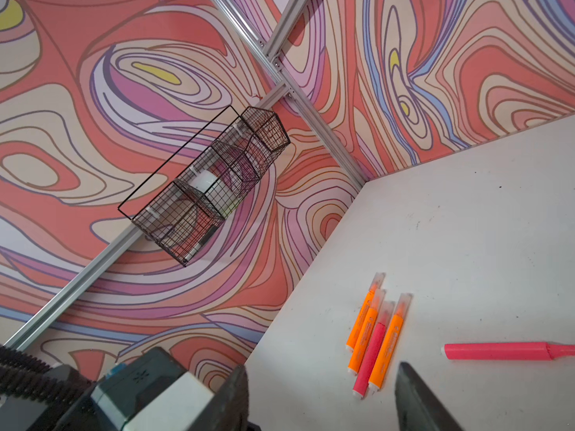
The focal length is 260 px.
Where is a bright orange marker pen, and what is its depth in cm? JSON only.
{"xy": [378, 275], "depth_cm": 47.8}
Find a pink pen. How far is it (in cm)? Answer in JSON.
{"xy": [511, 351], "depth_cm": 25.3}
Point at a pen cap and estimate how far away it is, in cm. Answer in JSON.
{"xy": [404, 301], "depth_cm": 39.6}
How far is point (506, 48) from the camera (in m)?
0.45
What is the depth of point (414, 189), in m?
0.61
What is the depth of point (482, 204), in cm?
43.0
